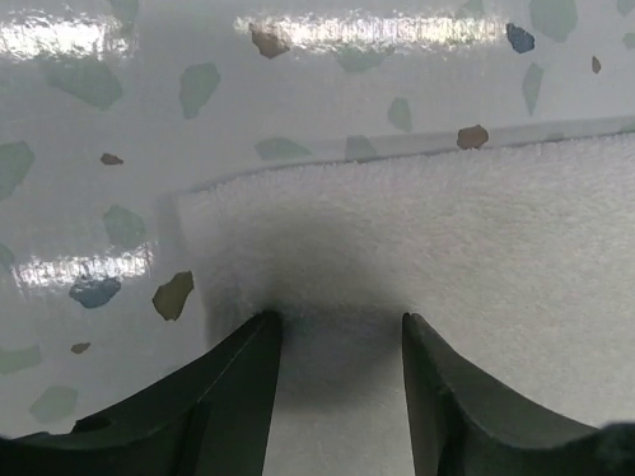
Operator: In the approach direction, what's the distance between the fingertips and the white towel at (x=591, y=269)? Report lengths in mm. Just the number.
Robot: 29
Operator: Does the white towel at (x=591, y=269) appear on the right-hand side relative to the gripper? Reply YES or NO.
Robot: YES
